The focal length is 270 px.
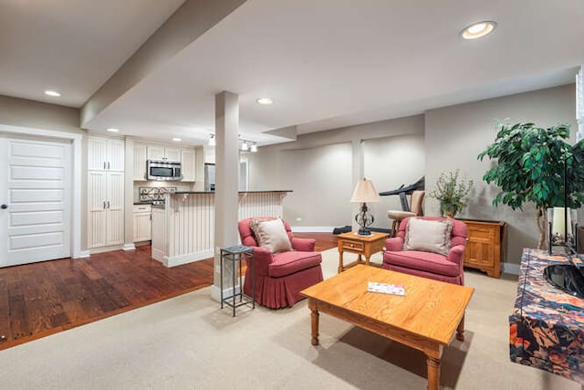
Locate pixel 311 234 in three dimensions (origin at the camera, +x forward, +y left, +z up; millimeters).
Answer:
(6973, -514, -1028)

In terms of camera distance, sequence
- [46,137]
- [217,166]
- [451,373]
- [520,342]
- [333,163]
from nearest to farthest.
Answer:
[520,342]
[451,373]
[217,166]
[46,137]
[333,163]

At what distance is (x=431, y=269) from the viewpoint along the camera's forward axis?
2.75 meters

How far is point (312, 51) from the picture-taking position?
2.08 m

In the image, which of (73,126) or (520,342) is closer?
(520,342)

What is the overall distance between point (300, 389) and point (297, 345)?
445 millimetres

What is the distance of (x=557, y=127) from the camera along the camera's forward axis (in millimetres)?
3053

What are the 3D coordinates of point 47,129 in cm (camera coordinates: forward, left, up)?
(425, 389, 105)

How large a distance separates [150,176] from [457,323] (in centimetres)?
590

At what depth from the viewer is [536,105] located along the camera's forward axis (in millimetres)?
3660

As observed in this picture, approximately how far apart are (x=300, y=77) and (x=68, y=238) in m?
4.83

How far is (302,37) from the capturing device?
1.87 metres

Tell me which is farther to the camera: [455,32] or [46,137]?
[46,137]

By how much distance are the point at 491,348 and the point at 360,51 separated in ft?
8.16

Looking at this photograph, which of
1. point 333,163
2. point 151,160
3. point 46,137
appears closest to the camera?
point 46,137

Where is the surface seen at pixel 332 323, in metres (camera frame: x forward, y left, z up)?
(2.39, -0.37, -1.16)

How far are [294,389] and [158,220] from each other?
12.3 ft

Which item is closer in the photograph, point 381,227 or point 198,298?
point 198,298

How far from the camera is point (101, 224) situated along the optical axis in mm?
4953

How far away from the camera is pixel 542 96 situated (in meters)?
3.62

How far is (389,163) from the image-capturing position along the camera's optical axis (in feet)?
21.5

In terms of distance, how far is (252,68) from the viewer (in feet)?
7.74

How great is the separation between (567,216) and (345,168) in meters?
5.43
